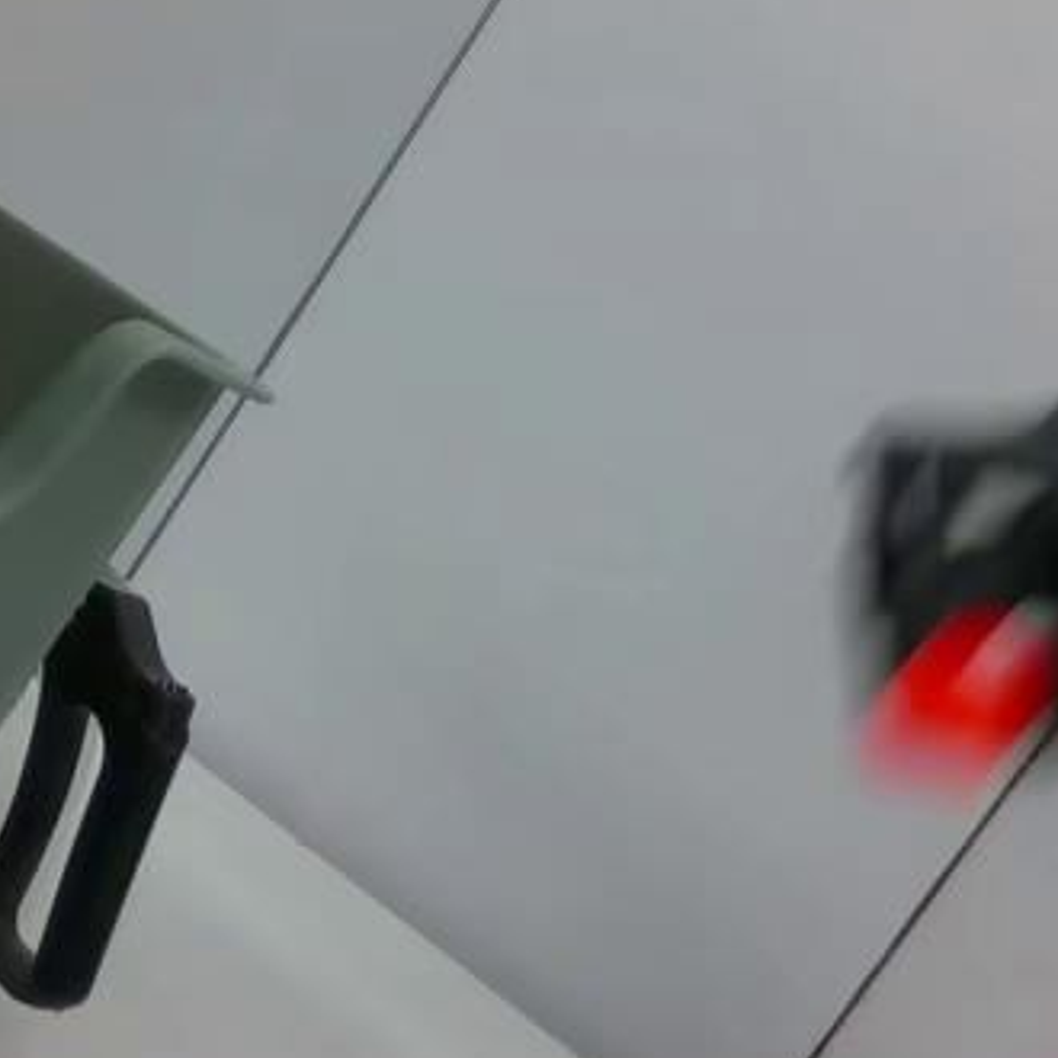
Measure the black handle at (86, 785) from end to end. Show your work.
True span ≈ 10.6 cm
Endpoints: (15, 994), (148, 609)
Span in the image = √((148 - 15)² + (994 - 609)²) = 407 px
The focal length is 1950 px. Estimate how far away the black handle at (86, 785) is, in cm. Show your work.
Distance from the camera = focal length · true span / span in the image = 1950 · 10.6 / 407 = 50.8 cm
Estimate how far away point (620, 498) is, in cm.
88.1
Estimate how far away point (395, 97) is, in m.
0.87
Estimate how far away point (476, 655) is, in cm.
90.6
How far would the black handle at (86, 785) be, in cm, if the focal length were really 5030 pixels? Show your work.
Distance from the camera = focal length · true span / span in the image = 5030 · 10.6 / 407 = 131.0 cm
